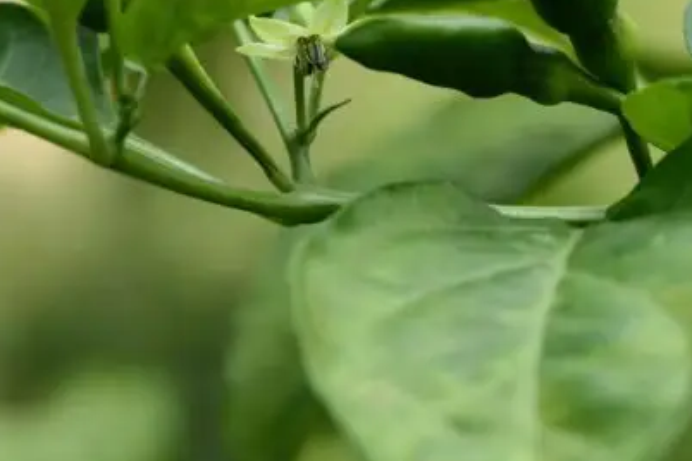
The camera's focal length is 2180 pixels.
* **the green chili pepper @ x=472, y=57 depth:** 32.2 cm
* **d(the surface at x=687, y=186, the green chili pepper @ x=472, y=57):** 4.0 cm
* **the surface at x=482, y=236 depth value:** 29.7 cm
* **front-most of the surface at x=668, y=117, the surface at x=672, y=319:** The surface at x=672, y=319
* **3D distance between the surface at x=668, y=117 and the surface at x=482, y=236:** 3.7 cm
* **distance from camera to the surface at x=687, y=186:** 30.1 cm
